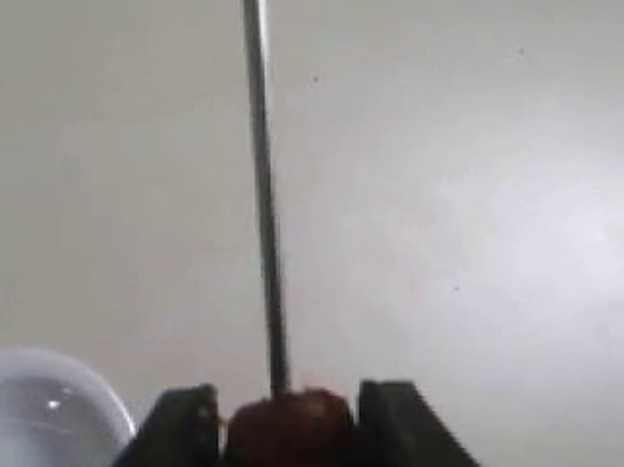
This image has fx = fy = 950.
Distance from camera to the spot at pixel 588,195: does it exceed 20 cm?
yep
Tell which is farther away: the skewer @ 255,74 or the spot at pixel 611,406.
the spot at pixel 611,406
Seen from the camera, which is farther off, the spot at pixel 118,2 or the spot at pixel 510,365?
the spot at pixel 510,365
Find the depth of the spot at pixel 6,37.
roughly 23.9 cm
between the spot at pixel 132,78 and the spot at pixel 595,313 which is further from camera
the spot at pixel 595,313
